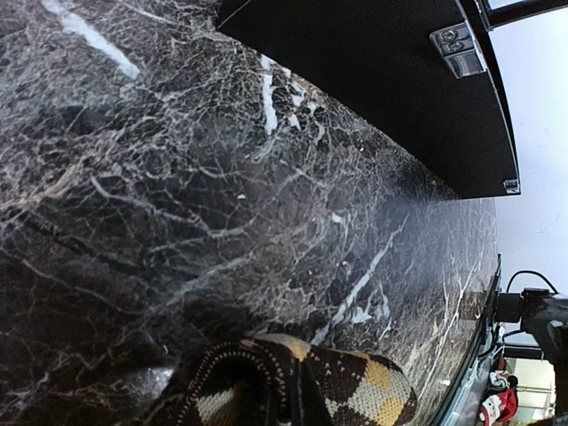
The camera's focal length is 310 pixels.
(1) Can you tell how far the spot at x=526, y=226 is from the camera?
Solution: approximately 593 mm
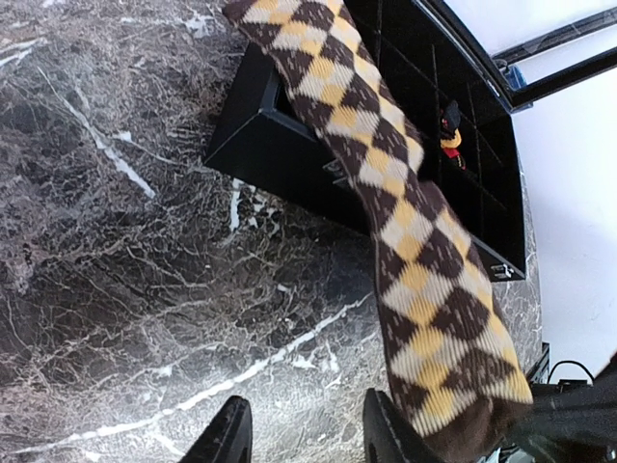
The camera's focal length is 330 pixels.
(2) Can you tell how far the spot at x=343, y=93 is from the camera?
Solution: approximately 150 mm
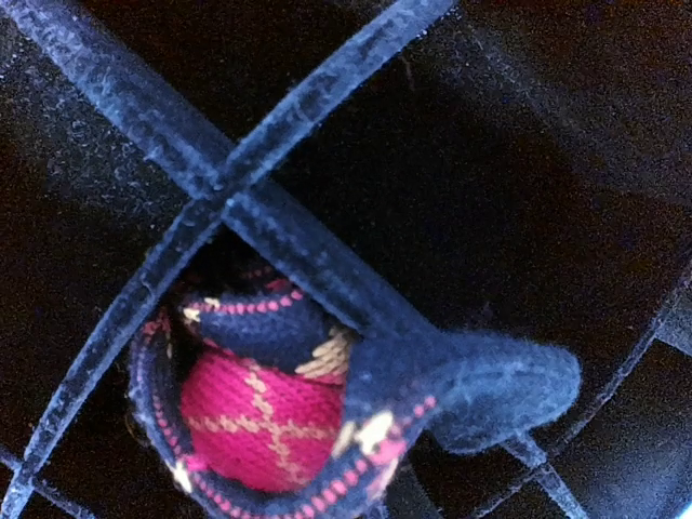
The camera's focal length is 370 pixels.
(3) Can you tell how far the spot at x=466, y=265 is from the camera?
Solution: approximately 107 mm
